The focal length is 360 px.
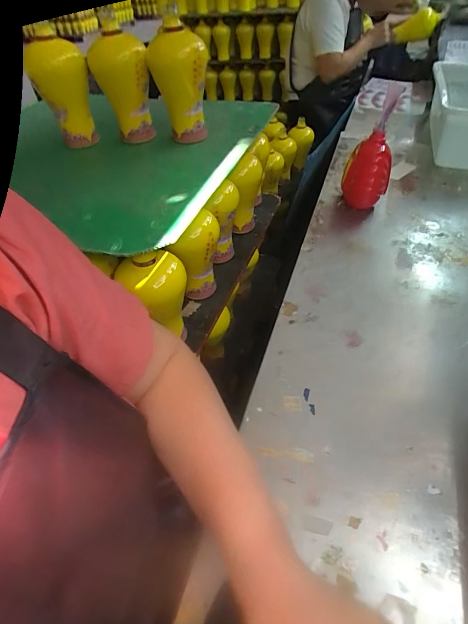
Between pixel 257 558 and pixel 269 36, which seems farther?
pixel 269 36

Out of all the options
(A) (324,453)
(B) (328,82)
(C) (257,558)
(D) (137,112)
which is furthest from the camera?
(B) (328,82)

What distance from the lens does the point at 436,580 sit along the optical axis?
34.0 cm

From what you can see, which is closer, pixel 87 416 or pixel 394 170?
pixel 87 416

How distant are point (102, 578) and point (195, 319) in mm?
458

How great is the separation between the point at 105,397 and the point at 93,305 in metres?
0.074

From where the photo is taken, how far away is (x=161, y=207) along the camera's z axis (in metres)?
0.532

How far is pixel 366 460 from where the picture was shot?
16.53 inches

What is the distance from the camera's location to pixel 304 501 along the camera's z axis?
387mm

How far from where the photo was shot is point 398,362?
1.664 ft

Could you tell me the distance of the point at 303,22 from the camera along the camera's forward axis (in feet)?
3.180

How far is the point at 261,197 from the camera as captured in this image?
36.68 inches

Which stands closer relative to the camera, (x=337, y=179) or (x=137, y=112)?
(x=137, y=112)

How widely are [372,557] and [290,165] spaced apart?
1.303 meters

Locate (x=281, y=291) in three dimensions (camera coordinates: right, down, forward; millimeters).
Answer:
(143, -62, 1075)

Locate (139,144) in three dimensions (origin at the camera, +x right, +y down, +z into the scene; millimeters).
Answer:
(-181, -320, 682)

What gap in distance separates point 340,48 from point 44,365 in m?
1.098

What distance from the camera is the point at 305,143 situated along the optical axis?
4.181 feet

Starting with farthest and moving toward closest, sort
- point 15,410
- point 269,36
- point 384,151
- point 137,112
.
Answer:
1. point 269,36
2. point 384,151
3. point 137,112
4. point 15,410

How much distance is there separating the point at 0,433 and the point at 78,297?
9.7cm

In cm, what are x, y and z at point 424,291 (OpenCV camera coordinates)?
(32.9, -3.5, 61.4)

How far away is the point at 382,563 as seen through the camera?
35.0 cm
